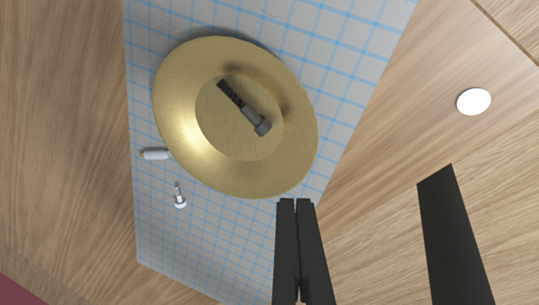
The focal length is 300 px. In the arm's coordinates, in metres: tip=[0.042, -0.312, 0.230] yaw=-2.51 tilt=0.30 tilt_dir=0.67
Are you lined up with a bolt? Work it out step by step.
Bolt: pixel (245, 109)
Spot straight below the gripper: (334, 100)
Error right in the picture ~ -0.074 m
Error up in the picture ~ -0.013 m
Picture right, in the arm's axes = (cos(yaw), sin(yaw)) = (cos(-2.51), sin(-2.51)) = (-0.807, -0.590)
Picture up, in the arm's axes = (-sin(yaw), cos(yaw)) = (0.590, -0.807)
Move = error right * picture right + error up * picture up = -0.074 * (-0.807, -0.590) + (-0.013) * (0.590, -0.807) = (0.052, 0.054) m
New position = tip + move = (0.042, -0.312) + (0.052, 0.054) = (0.094, -0.258) m
Length of the move = sqrt(0.052**2 + 0.054**2) = 0.075 m
Lined up (within 0.02 m)? 0.075 >= 0.02, so no
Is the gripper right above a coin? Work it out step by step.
Coin: pixel (473, 101)
Spot straight below the gripper: (334, 100)
Error right in the picture ~ 0.097 m
Error up in the picture ~ 0.013 m
Picture right, in the arm's axes = (cos(yaw), sin(yaw)) = (cos(-2.51), sin(-2.51)) = (-0.807, -0.590)
Picture up, in the arm's axes = (-sin(yaw), cos(yaw)) = (0.590, -0.807)
Move = error right * picture right + error up * picture up = 0.097 * (-0.807, -0.590) + 0.013 * (0.590, -0.807) = (-0.071, -0.068) m
New position = tip + move = (0.042, -0.312) + (-0.071, -0.068) = (-0.029, -0.380) m
Length of the move = sqrt((-0.071)**2 + (-0.068)**2) = 0.098 m
Lined up (within 0.02 m)? 0.098 >= 0.02, so no
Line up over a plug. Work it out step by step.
Plug: pixel (156, 154)
Spot straight below the gripper: (334, 100)
Error right in the picture ~ -0.188 m
Error up in the picture ~ -0.087 m
Picture right, in the arm's axes = (cos(yaw), sin(yaw)) = (cos(-2.51), sin(-2.51)) = (-0.807, -0.590)
Picture up, in the arm's axes = (-sin(yaw), cos(yaw)) = (0.590, -0.807)
Move = error right * picture right + error up * picture up = -0.188 * (-0.807, -0.590) + (-0.087) * (0.590, -0.807) = (0.100, 0.181) m
New position = tip + move = (0.042, -0.312) + (0.100, 0.181) = (0.142, -0.131) m
Length of the move = sqrt(0.100**2 + 0.181**2) = 0.207 m
Lined up before the move (within 0.02 m)? 0.207 >= 0.02, so no
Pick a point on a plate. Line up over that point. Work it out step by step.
Plate: pixel (219, 122)
Spot straight below the gripper: (334, 100)
Error right in the picture ~ -0.107 m
Error up in the picture ~ -0.037 m
Picture right, in the arm's axes = (cos(yaw), sin(yaw)) = (cos(-2.51), sin(-2.51)) = (-0.807, -0.590)
Picture up, in the arm's axes = (-sin(yaw), cos(yaw)) = (0.590, -0.807)
Move = error right * picture right + error up * picture up = -0.107 * (-0.807, -0.590) + (-0.037) * (0.590, -0.807) = (0.065, 0.093) m
New position = tip + move = (0.042, -0.312) + (0.065, 0.093) = (0.107, -0.219) m
Length of the move = sqrt(0.065**2 + 0.093**2) = 0.113 m
Lined up before the move (within 0.02 m)? 0.113 >= 0.02, so no
